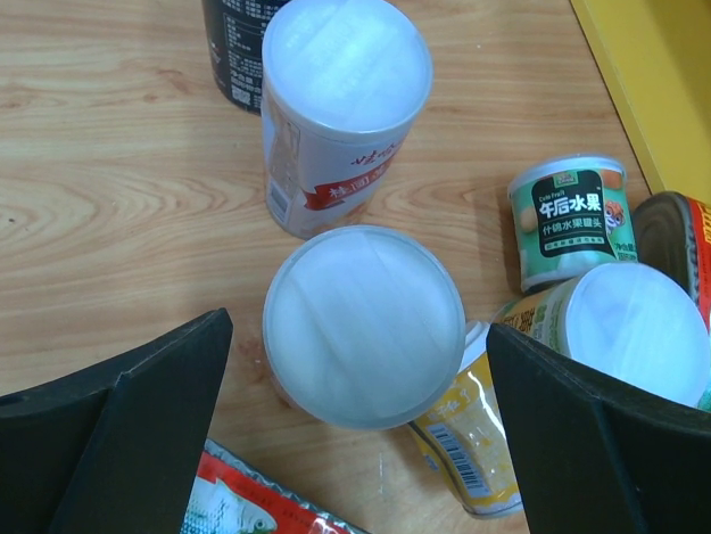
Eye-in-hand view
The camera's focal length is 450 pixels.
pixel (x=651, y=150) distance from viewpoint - 333 mm
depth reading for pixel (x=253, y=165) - 279 mm
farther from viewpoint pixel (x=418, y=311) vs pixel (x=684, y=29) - Pixel (x=684, y=29)
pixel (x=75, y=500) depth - 69 mm
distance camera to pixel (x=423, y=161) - 305 mm
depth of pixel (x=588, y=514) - 83 mm
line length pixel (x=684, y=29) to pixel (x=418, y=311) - 413 mm
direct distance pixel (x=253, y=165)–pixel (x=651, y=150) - 295 mm
